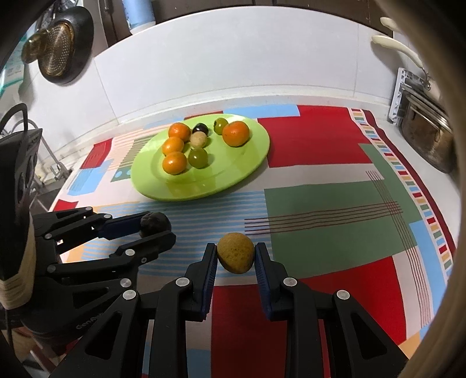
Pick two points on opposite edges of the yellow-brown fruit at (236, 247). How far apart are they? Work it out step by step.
Physical span: about 2.7 cm
Edges: (236, 232), (236, 274)
Span in pixels = 274 - 232 = 42 px
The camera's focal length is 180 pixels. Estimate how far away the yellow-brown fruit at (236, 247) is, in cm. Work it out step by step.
Depth = focal length * physical span / span in pixels = 180 * 2.7 / 42 = 11.6 cm
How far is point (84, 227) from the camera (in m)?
0.107
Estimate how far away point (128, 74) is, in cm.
26.8
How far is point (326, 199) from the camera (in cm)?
19.1
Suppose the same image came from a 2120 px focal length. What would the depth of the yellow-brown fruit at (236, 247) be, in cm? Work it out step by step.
Depth = focal length * physical span / span in pixels = 2120 * 2.7 / 42 = 136.3 cm
